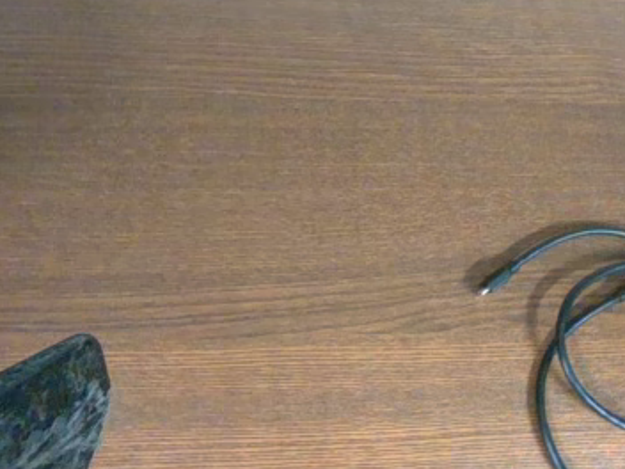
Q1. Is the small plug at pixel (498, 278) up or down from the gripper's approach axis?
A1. down

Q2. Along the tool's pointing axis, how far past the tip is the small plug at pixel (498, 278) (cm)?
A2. 24.1 centimeters

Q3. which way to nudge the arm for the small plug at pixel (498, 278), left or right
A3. right

